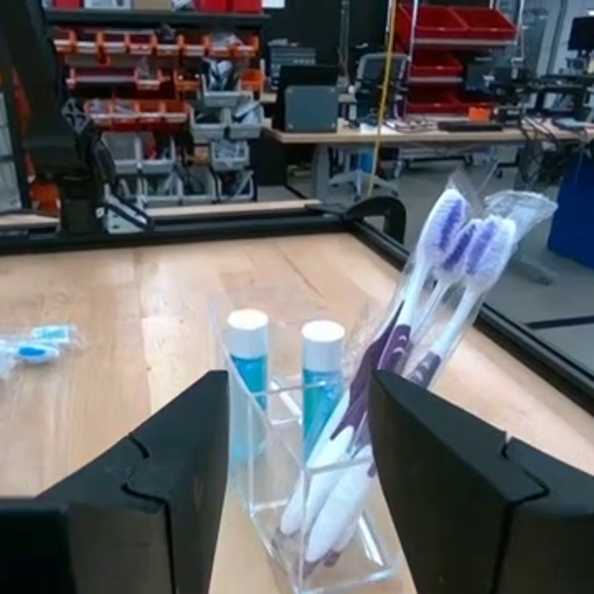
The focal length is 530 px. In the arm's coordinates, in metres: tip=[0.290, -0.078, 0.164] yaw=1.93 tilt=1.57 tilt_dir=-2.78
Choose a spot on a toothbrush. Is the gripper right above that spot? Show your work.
Toothbrush: at (487, 256)
Spot straight below the gripper: below the picture
Error right in the picture ≈ 0.078 m
Error up in the picture ≈ 0.095 m
Picture right, in the arm's axes = (cos(yaw), sin(yaw)) = (cos(1.93), sin(1.93)) = (-0.352, 0.936)
Picture up, in the arm's axes = (-sin(yaw), cos(yaw)) = (-0.936, -0.352)
Move = error right * picture right + error up * picture up = 0.078 * (-0.352, 0.936) + 0.095 * (-0.936, -0.352) = (-0.116, 0.040) m
Goal = tip + move = (0.290, -0.078) + (-0.116, 0.040) = (0.174, -0.038) m
Distance to move = sqrt((-0.116)^2 + 0.040^2) = 0.123 m
Lined up (within 0.02 m)? 0.123 >= 0.02, so no
